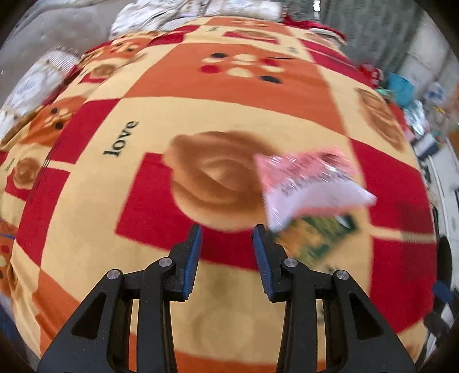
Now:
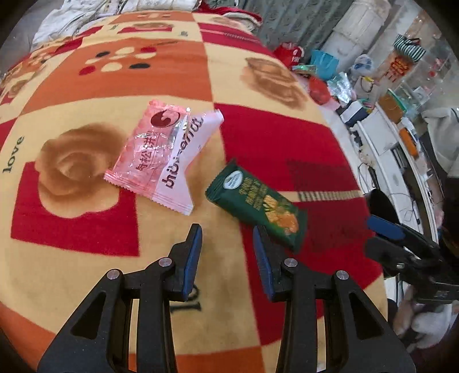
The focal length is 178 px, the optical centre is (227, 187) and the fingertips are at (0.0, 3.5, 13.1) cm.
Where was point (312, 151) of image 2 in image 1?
[410, 194]
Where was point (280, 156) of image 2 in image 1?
[392, 197]
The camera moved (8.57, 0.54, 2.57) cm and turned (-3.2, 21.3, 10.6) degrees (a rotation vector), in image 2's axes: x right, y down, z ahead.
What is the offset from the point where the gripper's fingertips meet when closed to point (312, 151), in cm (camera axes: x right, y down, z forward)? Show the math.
Match in image 1: (410, 194)
Lens distortion: too large to triangulate
Depth ~ 22.4 cm
Right of the camera ~ 11.9 cm
Down from the camera ~ -5.1 cm
Offset = (right, down, depth) - fingertips = (11.9, -5.1, 22.4) - (0.0, 3.5, 13.1) = (11.9, -8.6, 9.3) cm
Between the fingers? no
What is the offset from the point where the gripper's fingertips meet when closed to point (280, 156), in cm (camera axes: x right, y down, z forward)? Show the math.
Match in image 1: (392, 197)
Lens distortion: too large to triangulate
Depth ~ 19.7 cm
Right of the camera ~ 6.1 cm
Down from the camera ~ -3.6 cm
Offset = (right, down, depth) - fingertips = (6.1, -3.6, 19.7) - (0.0, 3.5, 13.1) = (6.1, -7.1, 6.6) cm
Between the fingers? no
